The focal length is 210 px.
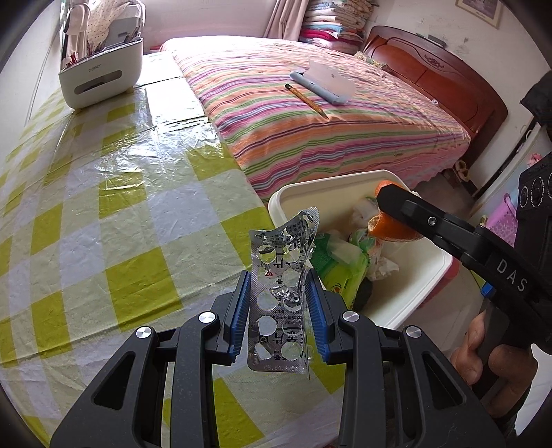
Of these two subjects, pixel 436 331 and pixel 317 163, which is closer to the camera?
pixel 317 163

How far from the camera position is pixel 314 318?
0.286 feet

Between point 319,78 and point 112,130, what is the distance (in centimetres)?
45.4

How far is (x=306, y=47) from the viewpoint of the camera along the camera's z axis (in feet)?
3.530

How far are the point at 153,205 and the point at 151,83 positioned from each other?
39.9 centimetres

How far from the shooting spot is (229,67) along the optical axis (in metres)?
0.459

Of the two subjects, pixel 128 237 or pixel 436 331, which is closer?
pixel 128 237

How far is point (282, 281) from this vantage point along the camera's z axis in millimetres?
113

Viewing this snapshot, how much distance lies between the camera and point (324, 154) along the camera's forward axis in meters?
0.367

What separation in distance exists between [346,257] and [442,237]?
0.585ft

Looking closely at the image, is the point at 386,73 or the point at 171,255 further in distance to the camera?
the point at 386,73

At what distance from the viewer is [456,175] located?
130.6 centimetres

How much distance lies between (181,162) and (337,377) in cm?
25.6

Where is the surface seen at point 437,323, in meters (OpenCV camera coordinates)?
(0.696, 0.421, 0.656)

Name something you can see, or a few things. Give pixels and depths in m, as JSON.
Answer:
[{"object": "striped cover", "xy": [328, 114], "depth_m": 0.355}, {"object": "pencil", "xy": [305, 100], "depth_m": 0.361}, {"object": "cream plastic trash bin", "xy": [297, 198], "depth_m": 0.218}, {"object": "case", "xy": [324, 84], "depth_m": 0.409}, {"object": "orange peel", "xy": [390, 227], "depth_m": 0.123}, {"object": "yellow-and-white checked plastic cloth", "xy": [104, 207], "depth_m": 0.163}]

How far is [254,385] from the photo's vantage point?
0.374 feet

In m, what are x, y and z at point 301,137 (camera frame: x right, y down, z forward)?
(0.039, -0.143, 0.319)

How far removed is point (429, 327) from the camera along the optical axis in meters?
0.640
